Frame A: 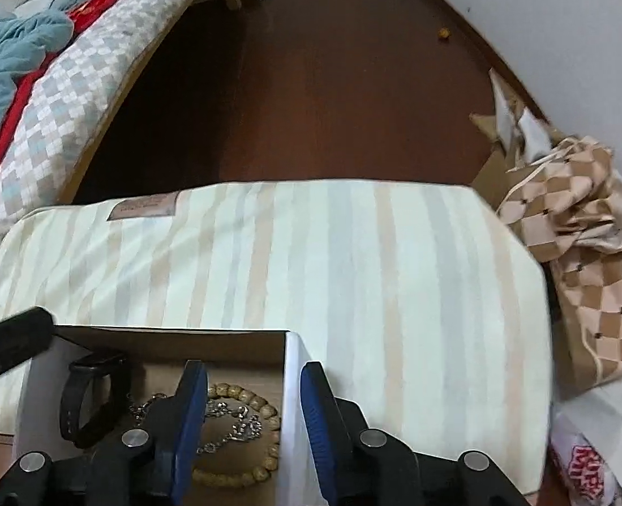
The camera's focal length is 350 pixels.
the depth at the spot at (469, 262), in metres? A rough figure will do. 0.23 m.
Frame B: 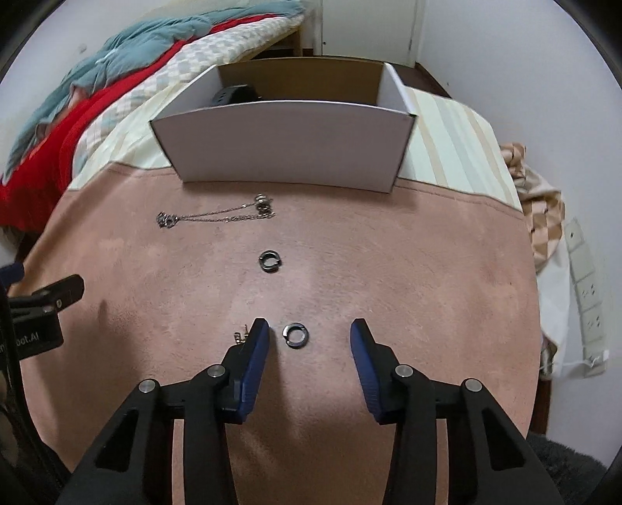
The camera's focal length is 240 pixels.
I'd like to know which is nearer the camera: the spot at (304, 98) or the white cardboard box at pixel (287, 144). The white cardboard box at pixel (287, 144).
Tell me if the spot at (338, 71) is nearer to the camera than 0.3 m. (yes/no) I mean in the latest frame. Yes.
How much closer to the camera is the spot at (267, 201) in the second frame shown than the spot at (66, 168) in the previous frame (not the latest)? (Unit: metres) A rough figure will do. 0.28 m.
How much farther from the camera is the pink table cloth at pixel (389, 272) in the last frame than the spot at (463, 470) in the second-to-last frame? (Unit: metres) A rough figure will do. 0.08 m.
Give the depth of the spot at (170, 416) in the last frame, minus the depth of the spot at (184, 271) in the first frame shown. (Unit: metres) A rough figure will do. -0.21 m.
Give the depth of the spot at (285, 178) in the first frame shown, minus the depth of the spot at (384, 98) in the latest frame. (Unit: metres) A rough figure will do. 0.75 m.
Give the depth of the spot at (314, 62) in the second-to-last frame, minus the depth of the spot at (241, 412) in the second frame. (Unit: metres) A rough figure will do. 1.14 m.
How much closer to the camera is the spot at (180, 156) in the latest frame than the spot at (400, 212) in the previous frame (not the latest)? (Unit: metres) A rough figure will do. 0.11 m.
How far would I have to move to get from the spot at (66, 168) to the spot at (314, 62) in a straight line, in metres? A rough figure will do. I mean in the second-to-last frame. 1.05 m.
